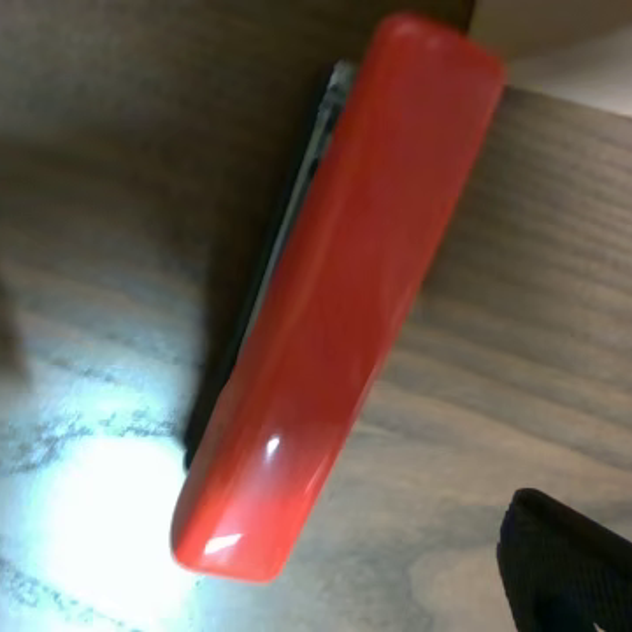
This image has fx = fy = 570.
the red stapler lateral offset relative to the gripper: right: 0.02 m
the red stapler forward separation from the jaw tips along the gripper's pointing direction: 0.01 m
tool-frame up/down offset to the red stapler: up: 0.06 m
